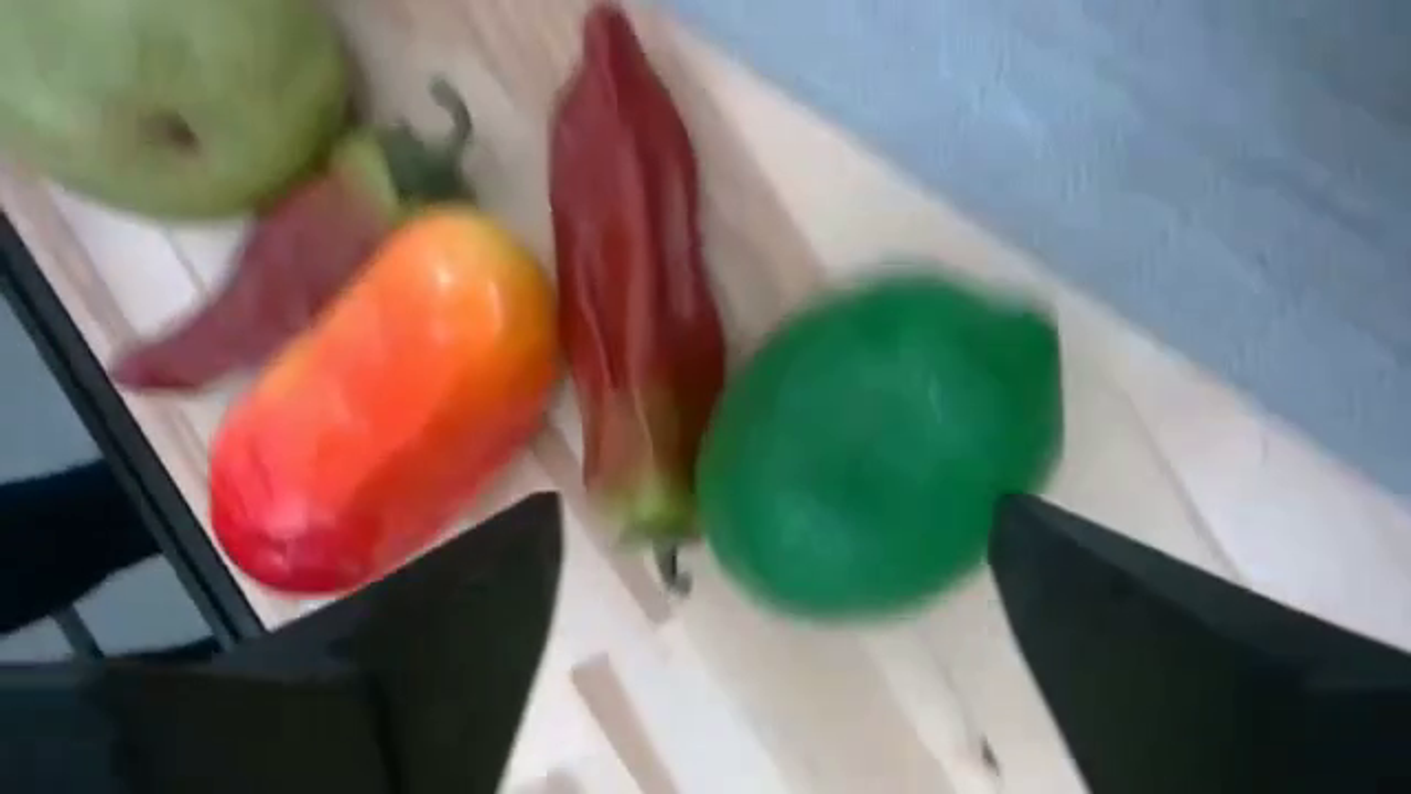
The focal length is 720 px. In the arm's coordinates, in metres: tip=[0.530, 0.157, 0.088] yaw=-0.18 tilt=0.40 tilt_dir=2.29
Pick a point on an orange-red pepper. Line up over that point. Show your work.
Orange-red pepper: at (389, 387)
Where the gripper would land: (804, 490)
Gap right in the picture ≈ -0.103 m
Gap up in the picture ≈ 0.015 m
Picture right, in the arm's axes = (cos(yaw), sin(yaw)) = (cos(-0.18), sin(-0.18)) = (0.984, -0.179)
Picture up, in the arm's axes = (-sin(yaw), cos(yaw)) = (0.179, 0.984)
Move = gap right × picture right + gap up × picture up = -0.103 × (0.984, -0.179) + 0.015 × (0.179, 0.984) = (-0.099, 0.033) m
Target = tip + move = (0.530, 0.157) + (-0.099, 0.033) = (0.431, 0.190) m
Distance to move = √((-0.099)² + 0.033²) = 0.104 m
Lined up already (within 0.02 m)? 0.104 ≥ 0.02, so no
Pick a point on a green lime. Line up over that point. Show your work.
Green lime: at (876, 442)
Where the gripper would land: (804, 490)
Gap right in the picture ≈ 0.013 m
Gap up in the picture ≈ 0.009 m
Picture right, in the arm's axes = (cos(yaw), sin(yaw)) = (cos(-0.18), sin(-0.18)) = (0.984, -0.179)
Picture up, in the arm's axes = (-sin(yaw), cos(yaw)) = (0.179, 0.984)
Move = gap right × picture right + gap up × picture up = 0.013 × (0.984, -0.179) + 0.009 × (0.179, 0.984) = (0.014, 0.007) m
Target = tip + move = (0.530, 0.157) + (0.014, 0.007) = (0.544, 0.164) m
Distance to move = √(0.014² + 0.007²) = 0.016 m
Lined up already (within 0.02 m)? 0.016 < 0.02, so yes
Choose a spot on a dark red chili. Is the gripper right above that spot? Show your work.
Dark red chili: at (629, 309)
Where the gripper would land: (804, 490)
Gap right in the picture ≈ -0.048 m
Gap up in the picture ≈ 0.033 m
Picture right, in the arm's axes = (cos(yaw), sin(yaw)) = (cos(-0.18), sin(-0.18)) = (0.984, -0.179)
Picture up, in the arm's axes = (-sin(yaw), cos(yaw)) = (0.179, 0.984)
Move = gap right × picture right + gap up × picture up = -0.048 × (0.984, -0.179) + 0.033 × (0.179, 0.984) = (-0.041, 0.041) m
Target = tip + move = (0.530, 0.157) + (-0.041, 0.041) = (0.489, 0.198) m
Distance to move = √((-0.041)² + 0.041²) = 0.058 m
Lined up (within 0.02 m)? 0.058 ≥ 0.02, so no
